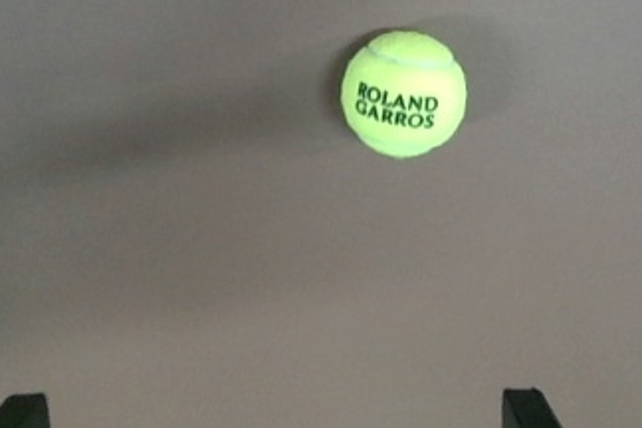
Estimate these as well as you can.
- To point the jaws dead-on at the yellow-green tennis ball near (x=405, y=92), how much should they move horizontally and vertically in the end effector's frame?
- Go 53 millimeters right and 50 millimeters up.
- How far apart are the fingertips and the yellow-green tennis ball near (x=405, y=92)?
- Something like 249 millimeters.
